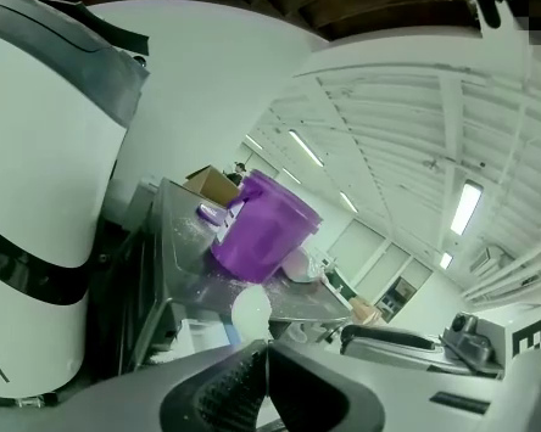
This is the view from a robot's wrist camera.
Compute the depth of point (239, 229) in camera coordinates. No need to be exact.
Answer:
0.3 meters
Compute the depth of point (314, 112) in camera coordinates. No need to be exact.
Answer:
3.0 meters
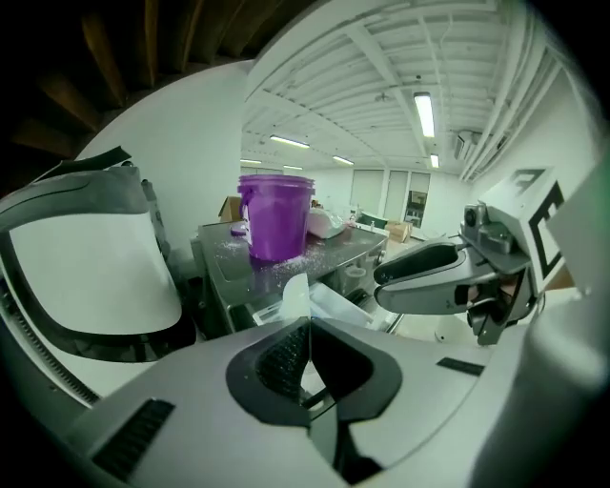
Compute the depth of point (327, 119) in camera coordinates. No need to be exact.
Answer:
2.4 meters
Compute the depth of point (298, 217) in camera coordinates. No need to be exact.
Answer:
0.3 meters
